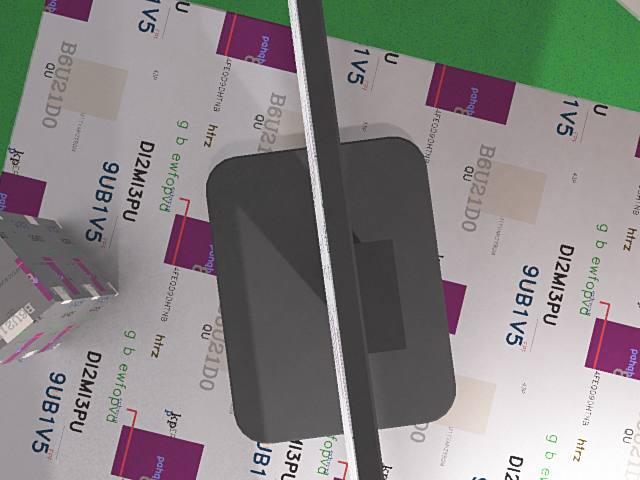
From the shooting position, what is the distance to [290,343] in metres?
0.779

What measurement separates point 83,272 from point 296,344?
0.167 meters

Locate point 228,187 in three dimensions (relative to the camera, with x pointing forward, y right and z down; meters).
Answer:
(0.782, -0.070, -0.040)

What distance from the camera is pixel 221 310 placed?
2.562 feet

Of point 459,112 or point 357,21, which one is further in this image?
point 357,21

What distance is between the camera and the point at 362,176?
783mm

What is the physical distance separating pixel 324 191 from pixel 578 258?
506 millimetres

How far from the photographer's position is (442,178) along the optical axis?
793 mm

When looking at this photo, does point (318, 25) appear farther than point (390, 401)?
No

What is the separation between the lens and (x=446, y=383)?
77.9 centimetres

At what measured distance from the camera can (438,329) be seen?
2.559 feet

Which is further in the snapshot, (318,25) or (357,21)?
(357,21)

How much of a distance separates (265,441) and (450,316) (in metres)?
0.170

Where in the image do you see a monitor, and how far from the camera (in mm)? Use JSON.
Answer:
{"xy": [291, 283], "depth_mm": 780}

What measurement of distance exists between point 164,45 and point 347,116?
15.2 centimetres

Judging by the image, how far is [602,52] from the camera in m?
1.641

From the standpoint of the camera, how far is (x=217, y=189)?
782mm

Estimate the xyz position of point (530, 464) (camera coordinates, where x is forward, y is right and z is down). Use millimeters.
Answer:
(788, 161, 172)
